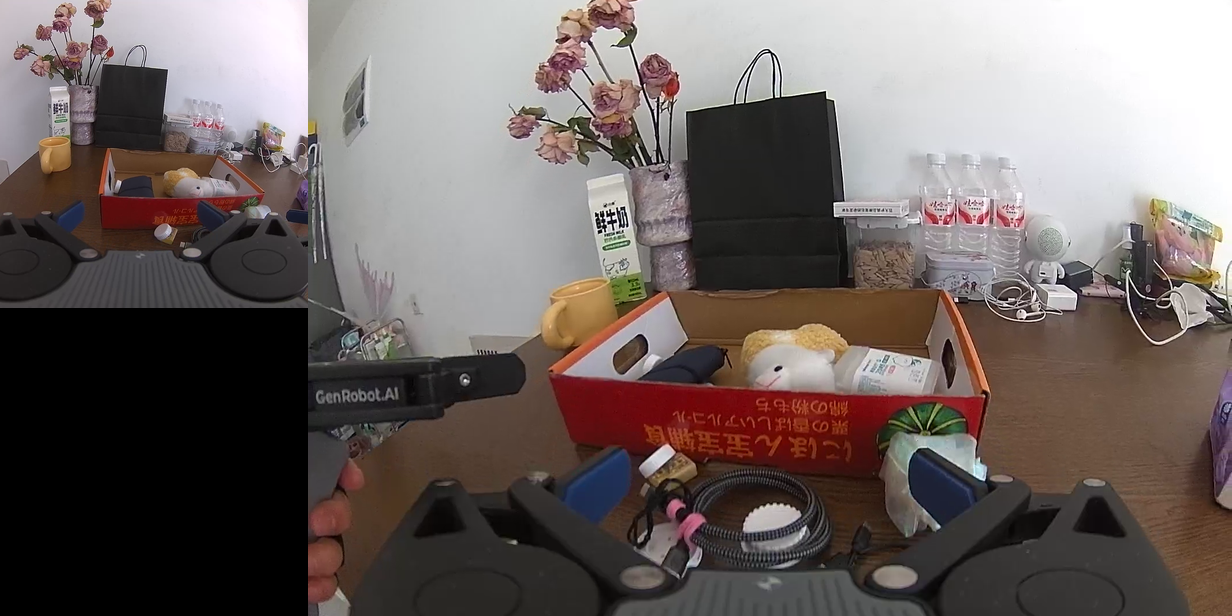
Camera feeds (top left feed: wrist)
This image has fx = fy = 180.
Is the camera closer to the dark blue pouch @ <137, 187> than to the milk carton @ <59, 116>?
Yes.

Depth-wise, pixel <163, 66> or the white cap @ <166, 233>: which comes first?
The white cap @ <166, 233>.

The black paper bag @ <132, 106> or the yellow mug @ <55, 154>: which one is farther away from the camera?
The black paper bag.

